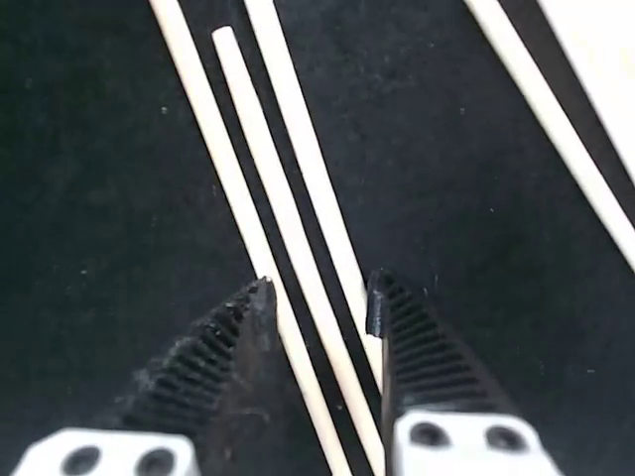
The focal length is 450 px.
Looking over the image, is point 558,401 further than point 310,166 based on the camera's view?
Yes

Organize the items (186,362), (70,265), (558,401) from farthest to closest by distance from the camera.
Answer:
(558,401) > (70,265) > (186,362)

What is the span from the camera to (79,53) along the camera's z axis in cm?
10.7

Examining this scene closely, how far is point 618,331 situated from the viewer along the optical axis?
0.144 m

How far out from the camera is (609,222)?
0.435 feet

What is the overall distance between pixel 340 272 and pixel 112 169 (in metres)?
0.067

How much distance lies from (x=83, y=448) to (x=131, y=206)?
0.061m

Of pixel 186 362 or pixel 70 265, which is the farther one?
pixel 70 265

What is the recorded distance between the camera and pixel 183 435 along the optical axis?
7.9 cm

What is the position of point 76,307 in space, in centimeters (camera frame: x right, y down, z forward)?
(-6.4, 2.1, 12.3)

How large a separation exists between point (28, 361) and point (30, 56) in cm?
8.1

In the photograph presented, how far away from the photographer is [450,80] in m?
0.118

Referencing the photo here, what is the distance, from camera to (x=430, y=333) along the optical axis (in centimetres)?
10.3

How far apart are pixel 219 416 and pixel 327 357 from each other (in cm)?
5.5

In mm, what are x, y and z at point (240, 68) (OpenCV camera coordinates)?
(-18, -41, 112)

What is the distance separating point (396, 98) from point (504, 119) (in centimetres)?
3.1

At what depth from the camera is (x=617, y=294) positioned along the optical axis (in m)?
0.140

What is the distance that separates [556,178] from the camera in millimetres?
128

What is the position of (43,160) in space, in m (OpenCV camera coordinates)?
(-0.067, -0.018, 0.112)

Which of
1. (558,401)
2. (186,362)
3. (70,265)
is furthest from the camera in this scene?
(558,401)

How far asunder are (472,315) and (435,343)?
0.140 ft

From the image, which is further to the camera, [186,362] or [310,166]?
[310,166]

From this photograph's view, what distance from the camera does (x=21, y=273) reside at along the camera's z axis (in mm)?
119
